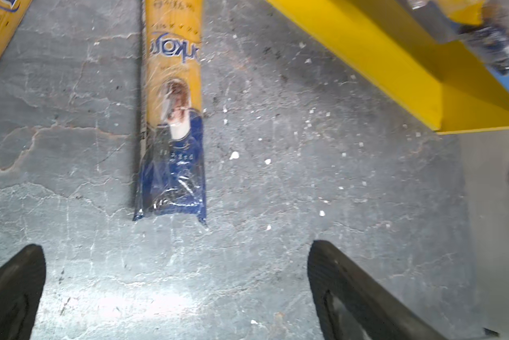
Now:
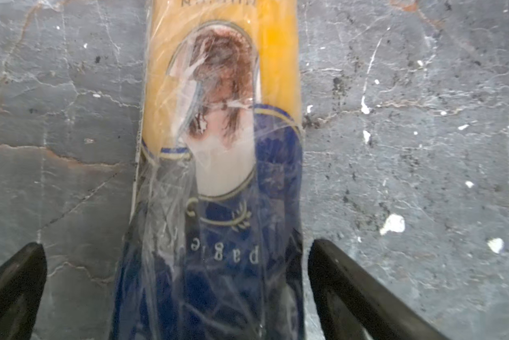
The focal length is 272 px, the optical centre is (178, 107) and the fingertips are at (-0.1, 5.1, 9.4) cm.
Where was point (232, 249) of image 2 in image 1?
[184, 155]
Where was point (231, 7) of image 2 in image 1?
[180, 72]
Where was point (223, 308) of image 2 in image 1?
[183, 172]
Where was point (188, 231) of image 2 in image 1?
[169, 151]
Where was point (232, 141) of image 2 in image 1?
[182, 121]
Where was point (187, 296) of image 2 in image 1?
[171, 170]
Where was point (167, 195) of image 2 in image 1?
[161, 140]
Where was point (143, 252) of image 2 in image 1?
[153, 161]
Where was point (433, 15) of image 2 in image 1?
[249, 71]
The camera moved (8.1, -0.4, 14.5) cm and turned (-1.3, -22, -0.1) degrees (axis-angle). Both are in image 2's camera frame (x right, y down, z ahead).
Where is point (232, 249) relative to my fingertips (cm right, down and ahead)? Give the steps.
Same point in image 1: (184, 155)
Lens distortion: small
Corrected for the turn = (184, 155) rotated by (1.3, 22, 0.1) degrees = (295, 153)
Shift in y = 153 - 249 = -96 px
Pixels from centre = 153 - 107 = 46 px
Depth = (focal length * move down - pixels from centre * move ahead) / shift = (272 * (-0.4) - 46 * 14.5) / (-96) = (-108.8 - 667) / (-96) = -775.8 / (-96) = 8.1 cm
Right of the camera ≈ 1.6 cm
Down from the camera ≈ 3.9 cm
Offset = (right, down, depth) - fingertips = (1.6, 3.9, 8.1) - (-0.1, 5.1, 9.4) = (1.7, -1.2, -1.3) cm
Between the fingers? maybe
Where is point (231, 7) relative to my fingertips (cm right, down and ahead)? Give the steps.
Same point in image 1: (180, 72)
Lens distortion: small
Corrected for the turn = (180, 72) rotated by (1.3, 22, 0.1) degrees = (291, 63)
Shift in x = 291 - 231 = 60 px
Pixels from centre = 291 - 178 = 113 px
Depth = (focal length * move right - pixels from centre * move ahead) / shift = (272 * 8.1 - 113 * 14.5) / 60 = (2203.2 - 1638.5) / 60 = 564.7 / 60 = 9.4 cm
Right of the camera ≈ 1.8 cm
Down from the camera ≈ -3.2 cm
Offset = (right, down, depth) - fingertips = (1.8, -3.2, 9.4) - (-0.1, 5.1, 9.4) = (1.9, -8.3, 0.0) cm
Between the fingers? no
